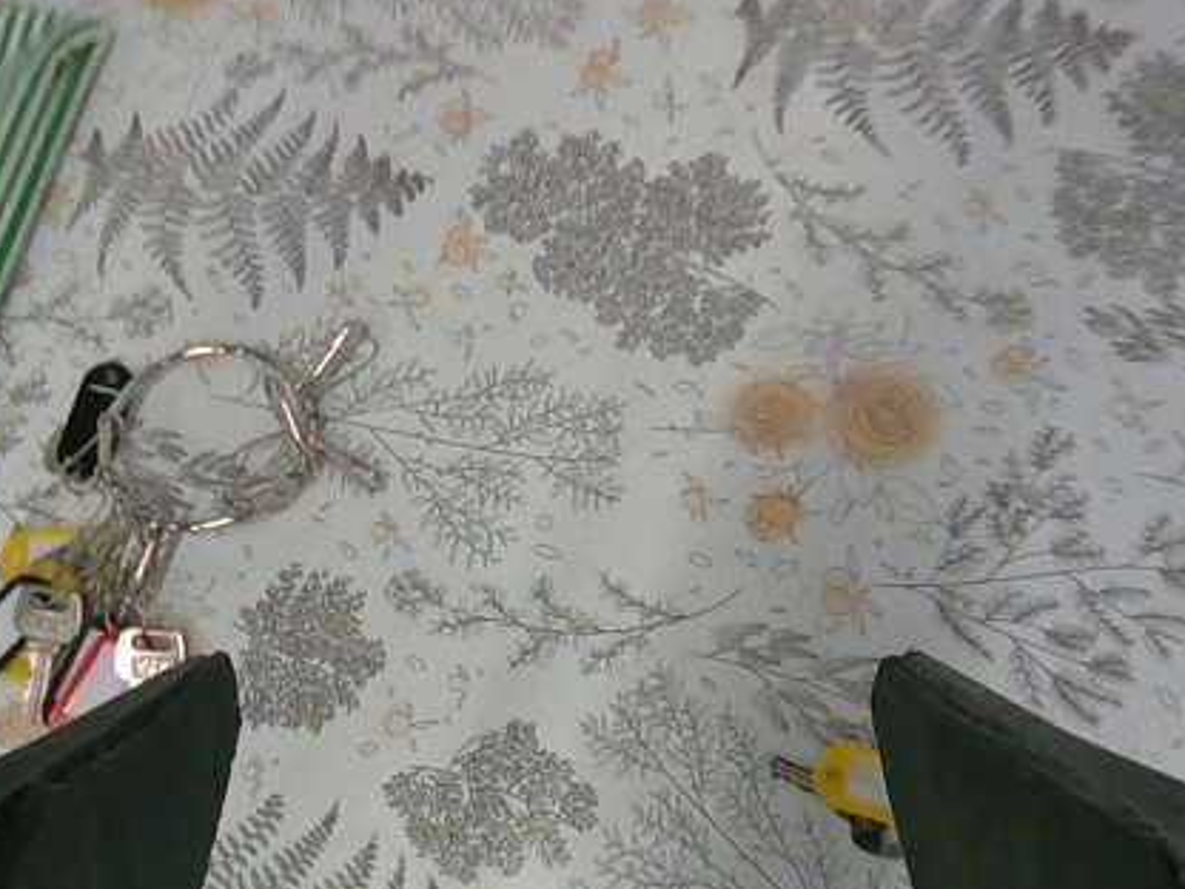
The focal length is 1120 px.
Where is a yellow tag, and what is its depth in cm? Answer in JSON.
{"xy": [847, 776], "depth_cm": 37.9}
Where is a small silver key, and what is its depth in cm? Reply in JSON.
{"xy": [49, 614], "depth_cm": 42.3}
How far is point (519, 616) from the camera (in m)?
0.409
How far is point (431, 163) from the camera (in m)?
0.459
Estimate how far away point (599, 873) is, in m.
0.384
